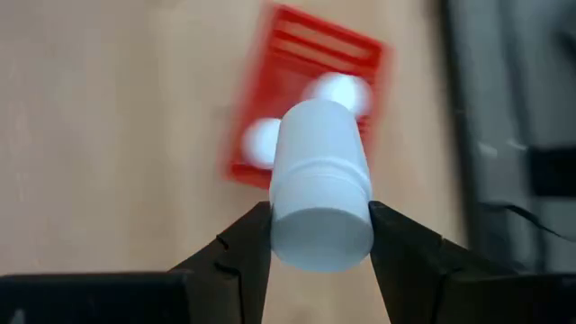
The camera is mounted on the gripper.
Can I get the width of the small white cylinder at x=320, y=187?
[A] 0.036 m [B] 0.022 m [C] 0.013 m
A
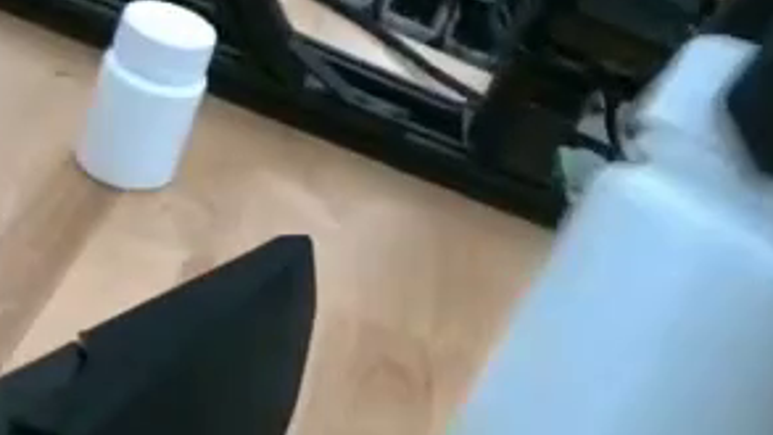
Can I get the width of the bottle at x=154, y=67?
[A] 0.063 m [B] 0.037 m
B
